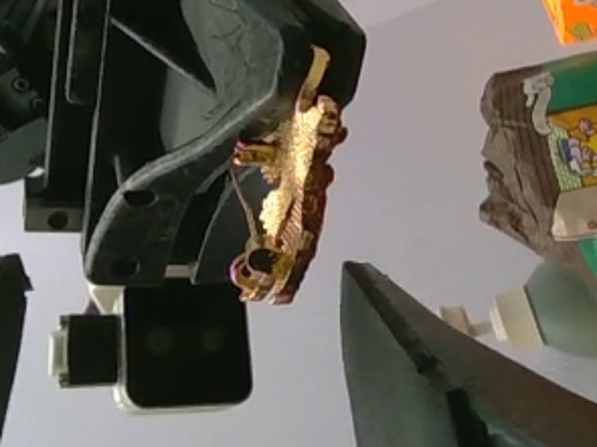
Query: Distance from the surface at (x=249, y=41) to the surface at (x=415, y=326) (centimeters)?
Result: 6.0 cm.
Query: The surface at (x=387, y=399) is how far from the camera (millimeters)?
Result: 114 mm.
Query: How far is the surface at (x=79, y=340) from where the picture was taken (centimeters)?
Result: 25.3 cm.
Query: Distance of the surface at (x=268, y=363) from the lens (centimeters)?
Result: 75.4 cm.
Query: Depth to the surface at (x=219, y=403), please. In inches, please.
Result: 10.1 in.
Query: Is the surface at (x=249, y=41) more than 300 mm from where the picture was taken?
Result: No.
